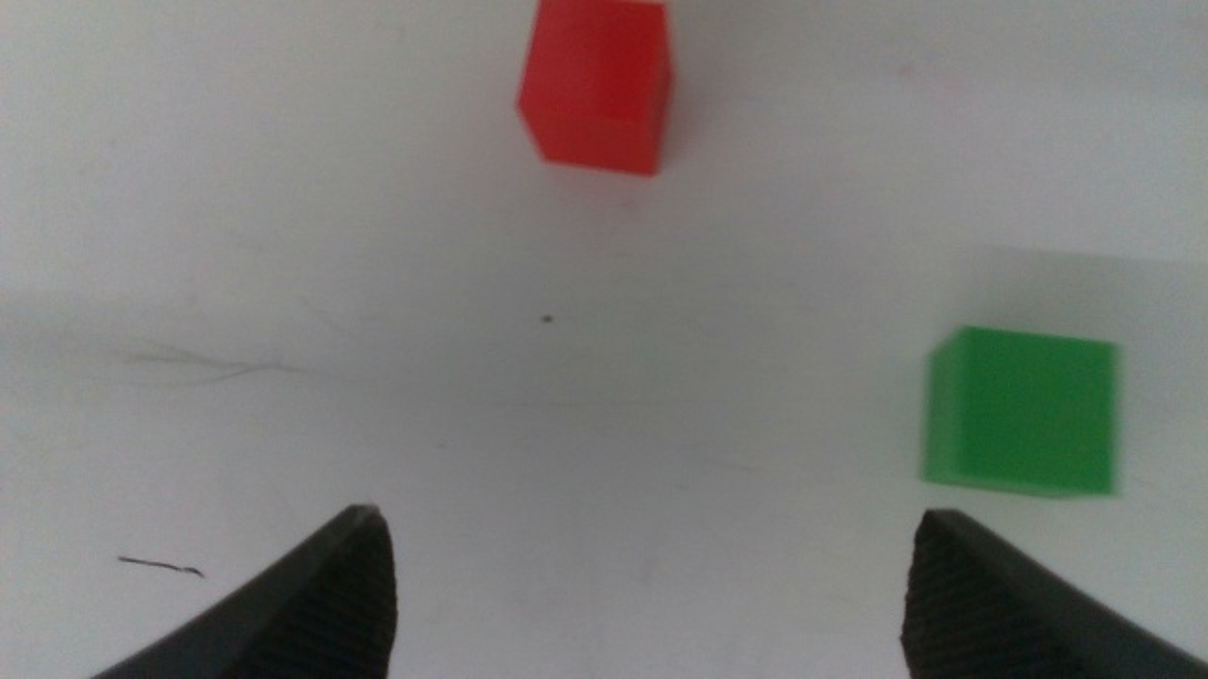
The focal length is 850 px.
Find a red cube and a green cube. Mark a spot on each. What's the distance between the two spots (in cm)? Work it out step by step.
Red cube: at (597, 68), depth ≈ 31.6 cm
Green cube: at (1022, 402), depth ≈ 27.1 cm
Gap in the image plane ≈ 18.0 cm
Depth gap = 31.6 - 27.1 = 4.5 cm
Total distance = √(gap in the image plane² + depth gap²) = √(18.0² + 4.5²) = 18.6 cm
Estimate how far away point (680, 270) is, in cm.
34.7
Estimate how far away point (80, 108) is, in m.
0.399
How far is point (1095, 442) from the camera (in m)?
0.265
